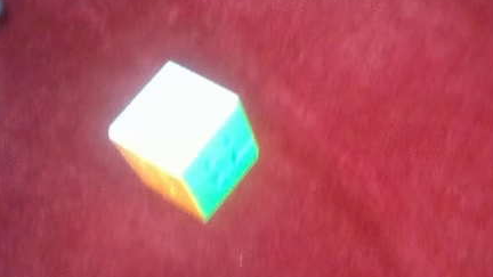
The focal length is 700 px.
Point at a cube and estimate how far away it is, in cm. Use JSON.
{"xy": [184, 140], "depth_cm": 38.7}
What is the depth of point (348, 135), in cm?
44.0
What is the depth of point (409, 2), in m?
0.489
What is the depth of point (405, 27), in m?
0.478
